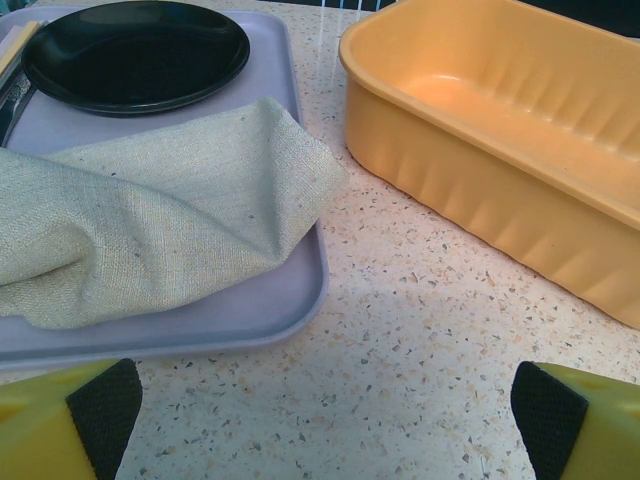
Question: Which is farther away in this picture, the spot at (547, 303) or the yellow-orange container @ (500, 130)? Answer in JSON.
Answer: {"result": "yellow-orange container @ (500, 130)"}

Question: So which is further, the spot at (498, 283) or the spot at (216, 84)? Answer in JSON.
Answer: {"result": "spot at (216, 84)"}

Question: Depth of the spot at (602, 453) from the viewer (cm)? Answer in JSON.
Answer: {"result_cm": 6.5}

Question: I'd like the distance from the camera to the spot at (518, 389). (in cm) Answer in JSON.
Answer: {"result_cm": 9.1}

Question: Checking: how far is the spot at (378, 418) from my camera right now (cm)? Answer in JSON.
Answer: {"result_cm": 15.4}

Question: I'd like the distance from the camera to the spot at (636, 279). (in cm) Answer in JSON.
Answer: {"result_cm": 16.4}

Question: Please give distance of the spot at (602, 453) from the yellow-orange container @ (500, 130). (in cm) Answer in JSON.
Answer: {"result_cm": 24.2}

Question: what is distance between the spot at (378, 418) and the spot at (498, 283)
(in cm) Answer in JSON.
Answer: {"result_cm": 9.3}

